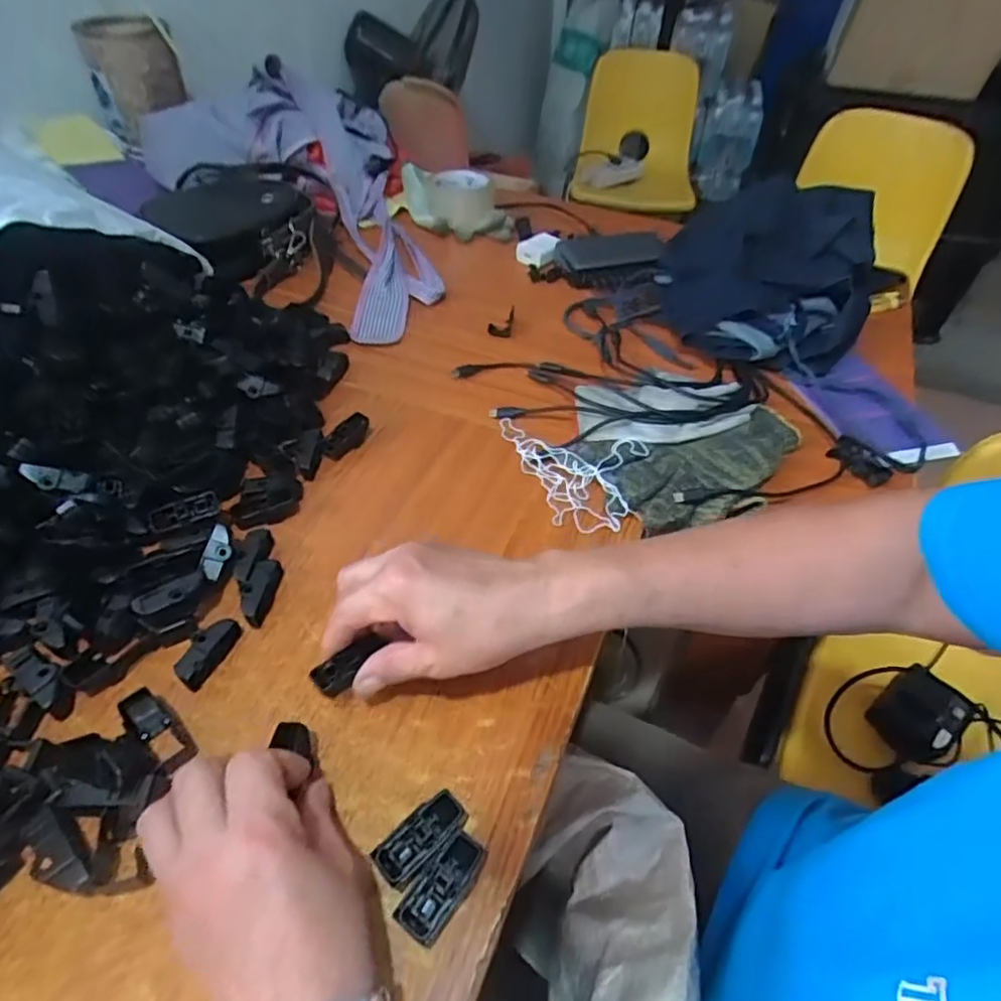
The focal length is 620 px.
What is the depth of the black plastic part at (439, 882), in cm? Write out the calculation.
Opposite edges: (474, 839), (408, 934)
Actual size ≈ 5.9 cm
Apparent size = sqrt((474 - 408)^2 + (934 - 839)^2) = 116 px
Depth = focal length * actual size / apparent size = 620 * 5.9 / 116 = 31.5 cm
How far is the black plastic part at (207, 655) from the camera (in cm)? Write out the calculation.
Opposite edges: (233, 619), (180, 681)
Actual size ≈ 5.2 cm
Apparent size = sqrt((233 - 180)^2 + (681 - 619)^2) = 82 px
Depth = focal length * actual size / apparent size = 620 * 5.2 / 82 = 39.3 cm
